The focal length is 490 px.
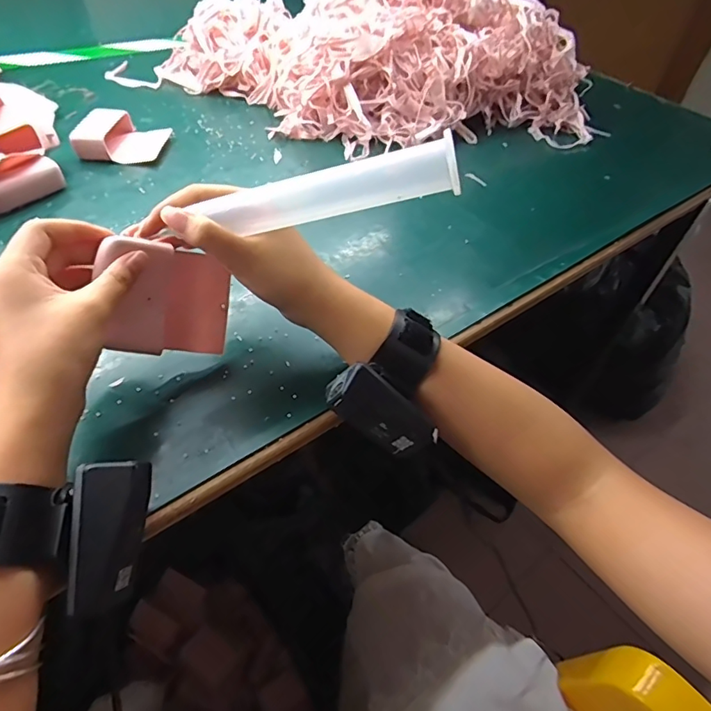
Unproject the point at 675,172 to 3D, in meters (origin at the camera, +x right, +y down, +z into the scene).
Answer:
(0.375, -0.214, 0.577)

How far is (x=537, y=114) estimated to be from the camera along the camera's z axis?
0.63 metres

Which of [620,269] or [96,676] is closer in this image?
[96,676]

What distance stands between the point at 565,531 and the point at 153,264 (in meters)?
0.31

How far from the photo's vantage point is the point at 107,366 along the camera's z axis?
351mm

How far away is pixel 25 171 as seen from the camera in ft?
1.48

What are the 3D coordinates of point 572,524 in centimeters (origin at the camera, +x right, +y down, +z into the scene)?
(13.4, 10.4, 30.4)

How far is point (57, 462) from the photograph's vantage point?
0.25m

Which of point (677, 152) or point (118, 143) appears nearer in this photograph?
point (118, 143)

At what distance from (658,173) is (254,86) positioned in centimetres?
50.7

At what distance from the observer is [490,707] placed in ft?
1.40

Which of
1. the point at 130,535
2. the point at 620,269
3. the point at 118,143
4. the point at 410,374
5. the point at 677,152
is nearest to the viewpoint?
the point at 130,535

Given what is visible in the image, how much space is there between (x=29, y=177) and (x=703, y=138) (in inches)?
30.77

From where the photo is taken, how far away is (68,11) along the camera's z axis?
1.55 m

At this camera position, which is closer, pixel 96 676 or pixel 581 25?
pixel 96 676

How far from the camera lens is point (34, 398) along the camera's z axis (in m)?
0.24

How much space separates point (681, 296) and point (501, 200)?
0.76 meters

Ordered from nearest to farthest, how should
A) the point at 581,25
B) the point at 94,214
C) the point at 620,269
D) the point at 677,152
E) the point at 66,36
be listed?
the point at 94,214, the point at 677,152, the point at 620,269, the point at 66,36, the point at 581,25

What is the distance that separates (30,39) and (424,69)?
158.0 centimetres

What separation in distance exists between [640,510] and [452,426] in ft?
0.38

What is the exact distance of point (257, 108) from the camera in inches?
24.99

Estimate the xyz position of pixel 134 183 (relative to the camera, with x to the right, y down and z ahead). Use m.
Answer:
(-0.225, -0.175, 0.502)

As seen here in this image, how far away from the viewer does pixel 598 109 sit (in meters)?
0.71
